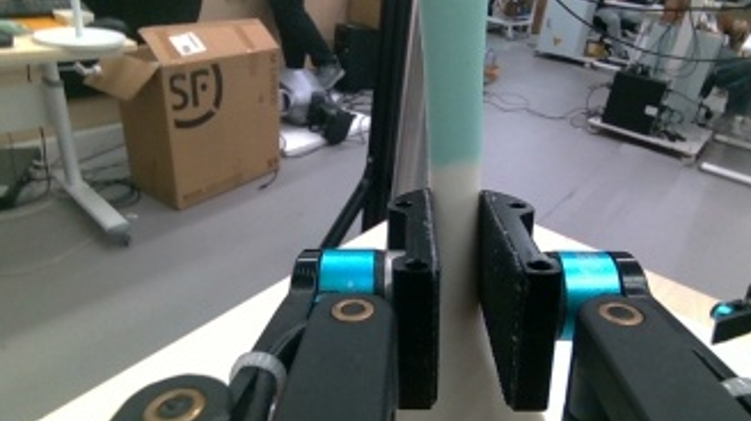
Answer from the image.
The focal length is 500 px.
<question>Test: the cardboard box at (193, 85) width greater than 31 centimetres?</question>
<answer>yes</answer>
